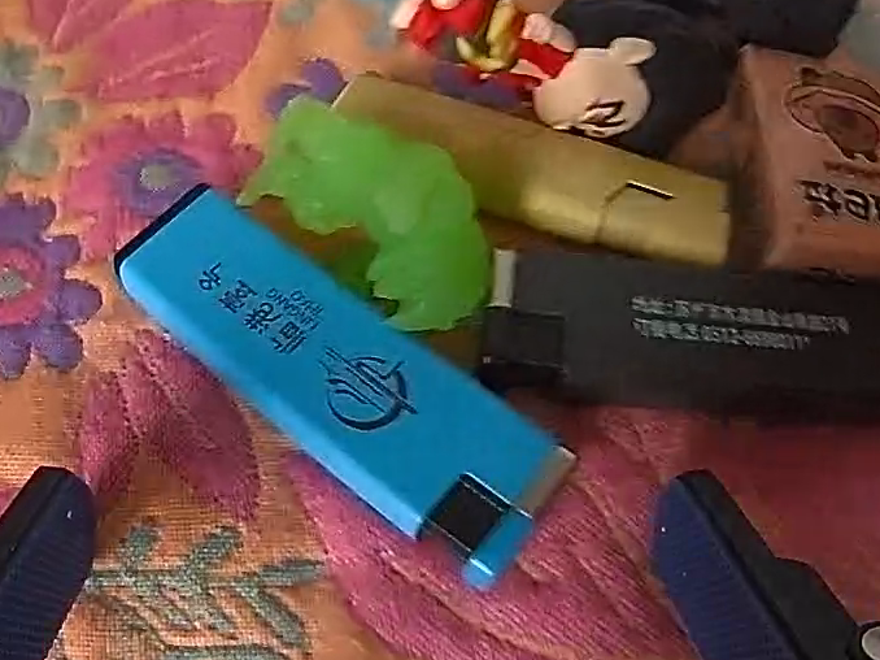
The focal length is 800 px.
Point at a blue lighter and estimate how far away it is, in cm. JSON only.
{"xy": [339, 382], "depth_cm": 11.8}
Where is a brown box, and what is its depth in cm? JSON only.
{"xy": [852, 187], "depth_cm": 13.1}
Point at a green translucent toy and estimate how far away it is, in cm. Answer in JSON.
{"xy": [391, 213], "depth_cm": 12.7}
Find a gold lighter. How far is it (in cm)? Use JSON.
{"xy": [547, 174], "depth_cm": 14.2}
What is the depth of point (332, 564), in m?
0.114
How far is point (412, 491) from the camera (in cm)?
10.9
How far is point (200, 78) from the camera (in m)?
0.174
